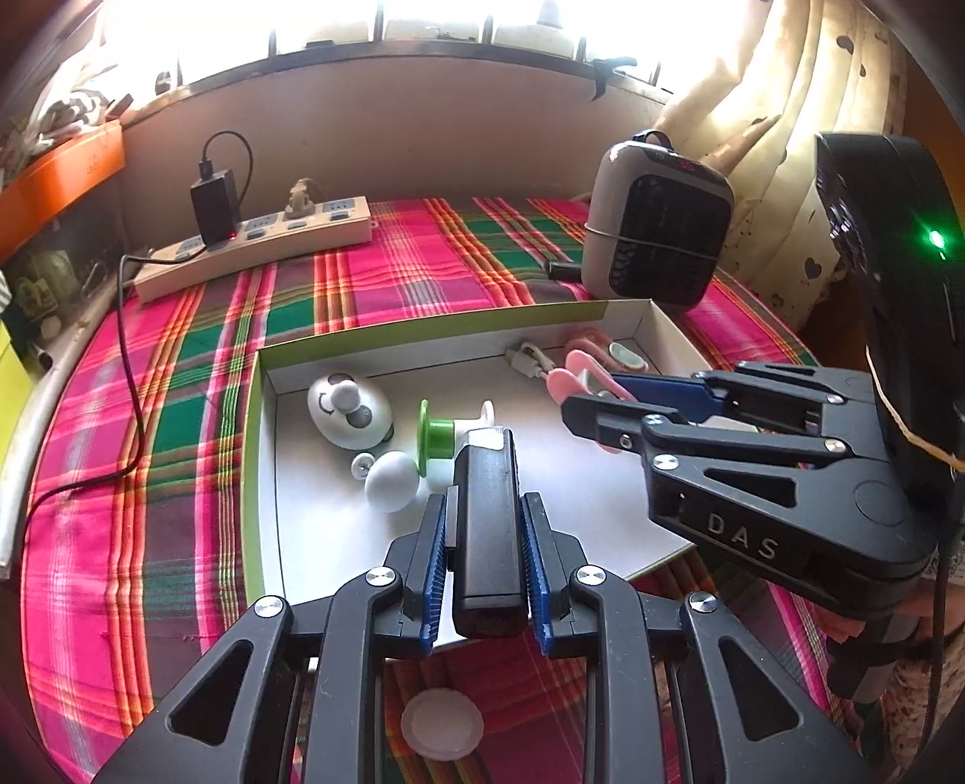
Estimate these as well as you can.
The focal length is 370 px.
Accounting for perspective, the smaller of the white egg-shaped toy located at column 350, row 409 and the white ball located at column 393, row 477 is the white ball.
For the white egg-shaped toy located at column 350, row 409 versus the white disc located at column 440, row 719 in the camera frame, the vertical direction is up.
Toward the white ball located at column 393, row 477, the white disc located at column 440, row 719 must move in the image in this vertical direction: up.
